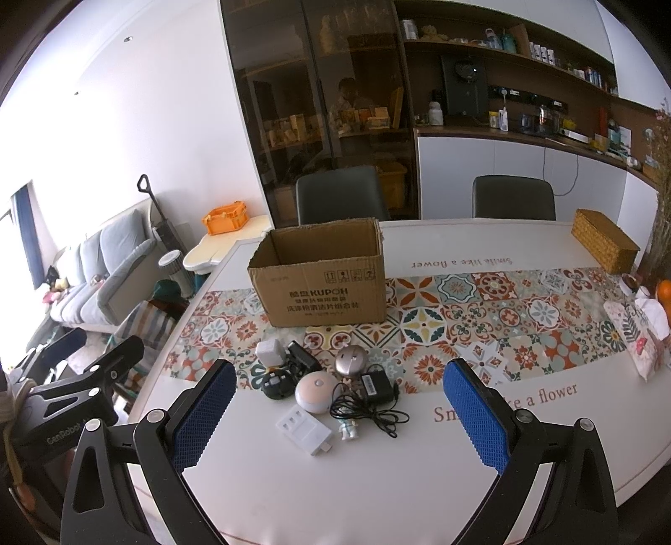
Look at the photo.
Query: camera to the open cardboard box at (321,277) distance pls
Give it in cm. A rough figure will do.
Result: Around 42 cm.
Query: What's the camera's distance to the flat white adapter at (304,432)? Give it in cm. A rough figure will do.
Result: Looks like 33 cm.
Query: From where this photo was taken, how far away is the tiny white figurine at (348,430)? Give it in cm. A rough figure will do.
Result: Depth: 32 cm.
